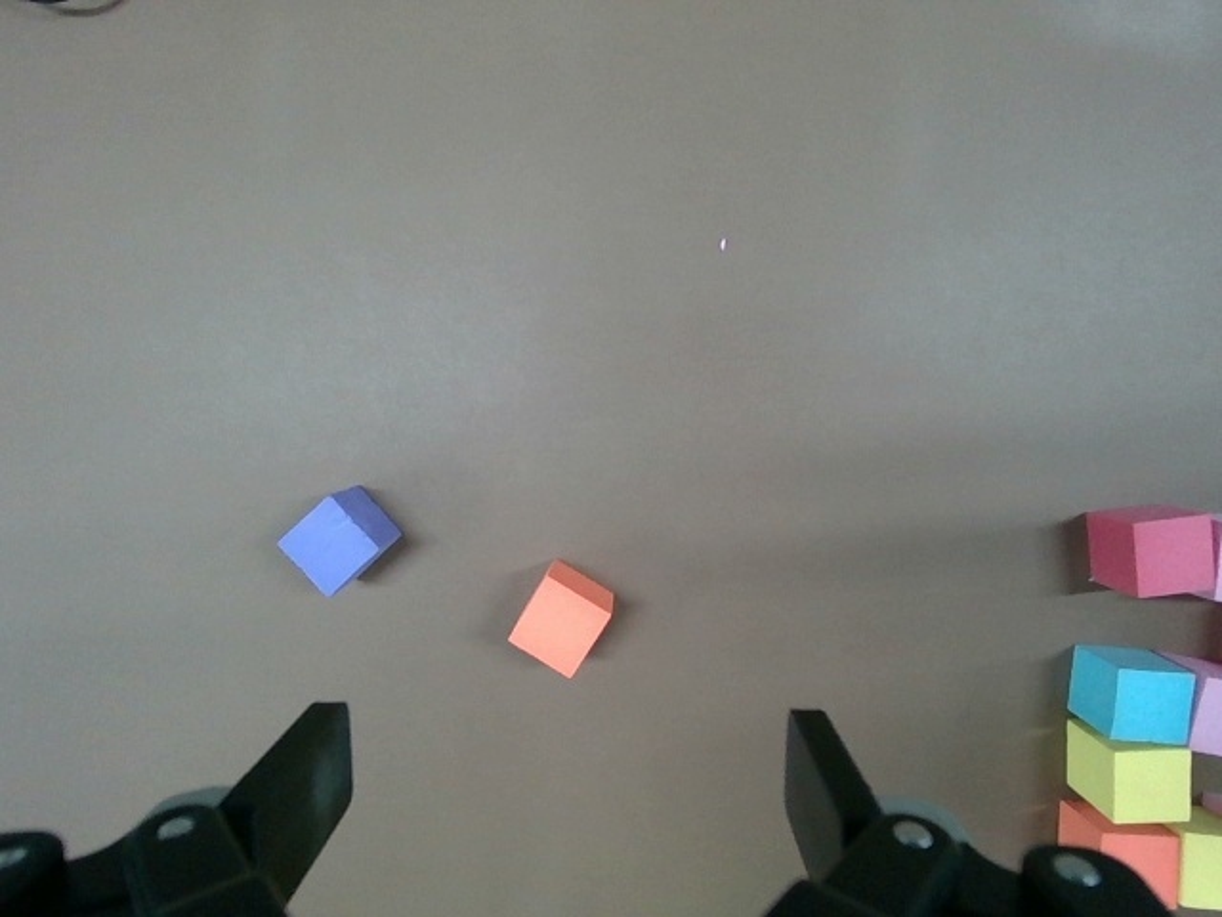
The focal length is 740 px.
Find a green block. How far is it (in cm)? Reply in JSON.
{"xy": [1138, 782], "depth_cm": 58.4}
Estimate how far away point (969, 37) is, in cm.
59.2
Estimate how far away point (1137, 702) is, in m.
0.580
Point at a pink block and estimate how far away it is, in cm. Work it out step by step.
Position in the image: (1152, 553)
Edges: (1148, 507), (1155, 597)
Span in the image = sqrt((1155 - 1148)^2 + (597 - 507)^2) = 90 px
Real span ≈ 7.1 cm
Distance from the camera = focal length * real span / span in the image = 740 * 7.1 / 90 = 58.4 cm
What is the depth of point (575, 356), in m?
0.621
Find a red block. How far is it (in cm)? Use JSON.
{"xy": [1148, 849], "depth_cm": 59.3}
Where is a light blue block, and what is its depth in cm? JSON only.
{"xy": [1131, 692], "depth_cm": 58.0}
